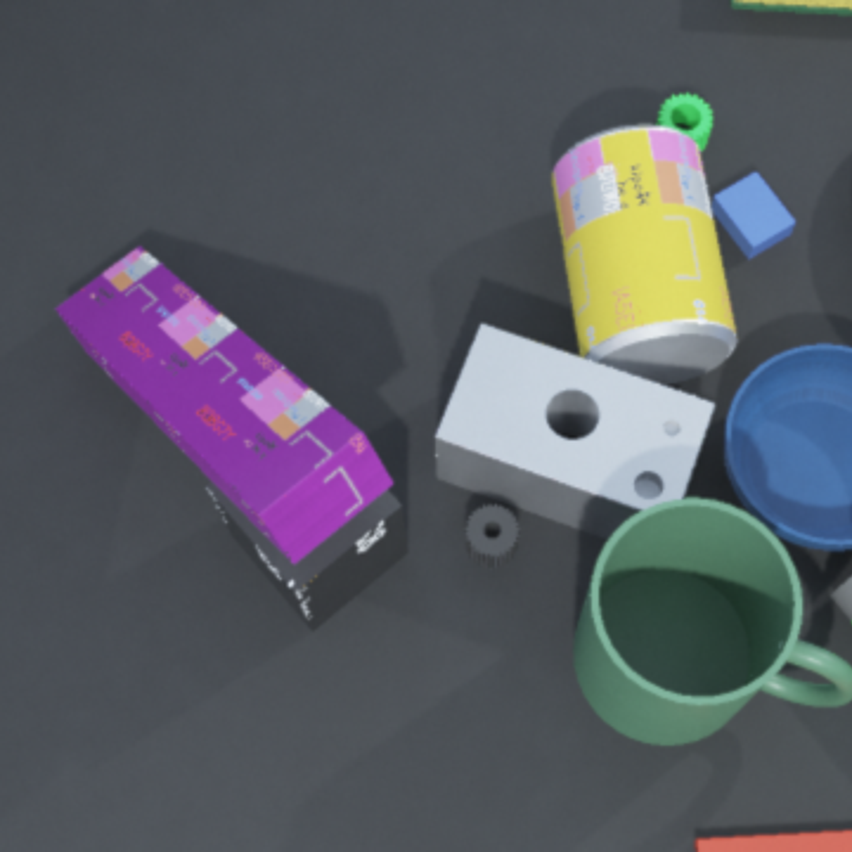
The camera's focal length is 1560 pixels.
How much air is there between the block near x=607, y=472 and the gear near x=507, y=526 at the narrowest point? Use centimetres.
About 0.8 centimetres

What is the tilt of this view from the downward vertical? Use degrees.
About 20°

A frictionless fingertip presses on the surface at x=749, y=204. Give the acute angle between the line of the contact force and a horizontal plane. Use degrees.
About 90°

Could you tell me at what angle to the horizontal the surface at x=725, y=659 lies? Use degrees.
About 0°

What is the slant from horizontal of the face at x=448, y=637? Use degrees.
About 0°

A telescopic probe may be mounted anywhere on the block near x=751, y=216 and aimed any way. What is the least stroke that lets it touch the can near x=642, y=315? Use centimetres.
About 1.5 centimetres

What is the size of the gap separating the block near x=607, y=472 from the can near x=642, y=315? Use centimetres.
About 0.6 centimetres

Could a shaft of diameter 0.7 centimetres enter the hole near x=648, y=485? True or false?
True

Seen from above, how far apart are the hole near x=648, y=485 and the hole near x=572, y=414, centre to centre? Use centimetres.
About 4.7 centimetres

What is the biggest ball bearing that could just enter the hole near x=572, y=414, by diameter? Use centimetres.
About 2.5 centimetres

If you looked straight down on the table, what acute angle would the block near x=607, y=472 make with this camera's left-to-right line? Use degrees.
About 21°

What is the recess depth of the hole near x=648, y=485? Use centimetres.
About 1.2 centimetres

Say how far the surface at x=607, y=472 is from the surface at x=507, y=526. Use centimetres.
About 6.1 centimetres

